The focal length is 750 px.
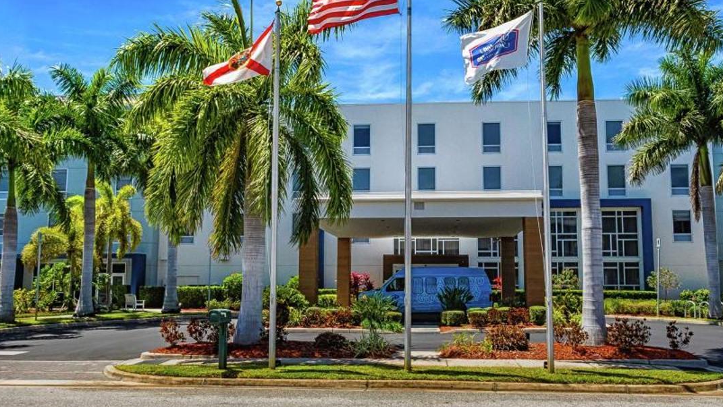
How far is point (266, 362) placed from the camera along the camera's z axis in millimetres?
14603

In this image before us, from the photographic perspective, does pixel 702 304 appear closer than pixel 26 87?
No

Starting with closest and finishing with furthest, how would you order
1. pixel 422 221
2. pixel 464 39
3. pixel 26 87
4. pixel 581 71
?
pixel 464 39 → pixel 581 71 → pixel 26 87 → pixel 422 221

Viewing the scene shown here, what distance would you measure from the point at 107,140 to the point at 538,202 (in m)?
17.9

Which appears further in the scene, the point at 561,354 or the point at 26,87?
the point at 26,87

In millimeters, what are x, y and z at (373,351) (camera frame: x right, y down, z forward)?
(274, 3136, 16014)

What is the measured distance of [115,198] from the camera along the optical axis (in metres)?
38.1

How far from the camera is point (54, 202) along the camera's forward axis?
2959 centimetres

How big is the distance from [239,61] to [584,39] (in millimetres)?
7763

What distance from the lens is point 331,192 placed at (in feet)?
54.7

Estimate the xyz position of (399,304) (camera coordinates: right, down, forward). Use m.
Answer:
(1.43, 3.74, 27.84)

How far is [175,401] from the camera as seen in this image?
11.0m

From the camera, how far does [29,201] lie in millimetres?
29845

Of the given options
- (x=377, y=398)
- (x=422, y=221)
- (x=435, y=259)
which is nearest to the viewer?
(x=377, y=398)

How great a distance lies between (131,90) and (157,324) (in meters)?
10.2

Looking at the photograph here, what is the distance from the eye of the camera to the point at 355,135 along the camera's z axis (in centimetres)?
4672

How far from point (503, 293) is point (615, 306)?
5.11 metres

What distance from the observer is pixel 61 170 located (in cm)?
4856

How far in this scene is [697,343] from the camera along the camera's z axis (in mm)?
20189

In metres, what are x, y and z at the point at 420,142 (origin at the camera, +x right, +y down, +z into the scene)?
(3.67, -3.73, 45.69)

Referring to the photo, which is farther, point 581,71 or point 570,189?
point 570,189

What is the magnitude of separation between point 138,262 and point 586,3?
37.3 meters

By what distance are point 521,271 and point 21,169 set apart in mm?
28604
